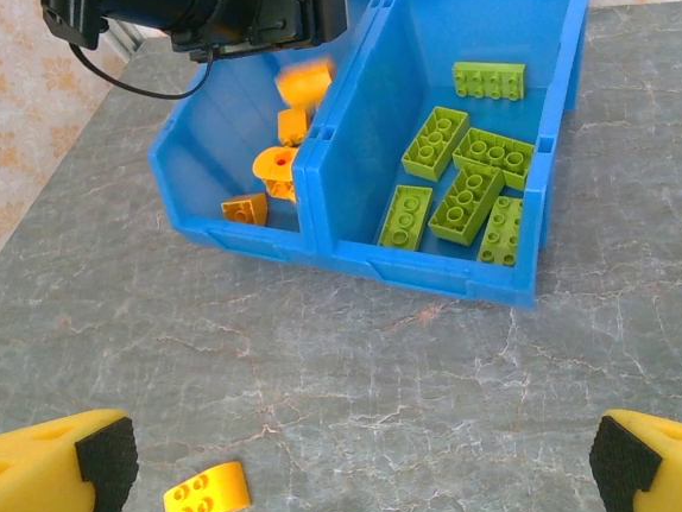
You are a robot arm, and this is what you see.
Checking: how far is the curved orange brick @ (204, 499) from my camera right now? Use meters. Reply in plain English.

In camera coordinates, the curved orange brick @ (204, 499) has a depth of 0.326 m.

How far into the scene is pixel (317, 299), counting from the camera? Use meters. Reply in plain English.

Pixel (317, 299) appears at a camera distance of 0.394 m.

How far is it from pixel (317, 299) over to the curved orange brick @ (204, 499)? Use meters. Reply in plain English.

Between pixel (317, 299) and the curved orange brick @ (204, 499), the distance is 0.167 m.

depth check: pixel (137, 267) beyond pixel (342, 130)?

yes

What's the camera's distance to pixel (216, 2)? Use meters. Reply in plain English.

Relative to the camera, pixel (216, 2) sits at a depth of 0.261 m.

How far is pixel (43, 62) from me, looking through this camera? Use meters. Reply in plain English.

Along the camera's viewing axis, pixel (43, 62) is 0.671 m out.

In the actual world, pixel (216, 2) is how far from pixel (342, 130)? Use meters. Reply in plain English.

A straight line from pixel (216, 2) to pixel (342, 130) would be 0.110 m long.

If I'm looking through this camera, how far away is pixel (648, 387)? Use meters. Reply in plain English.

Pixel (648, 387) appears at a camera distance of 0.279 m.

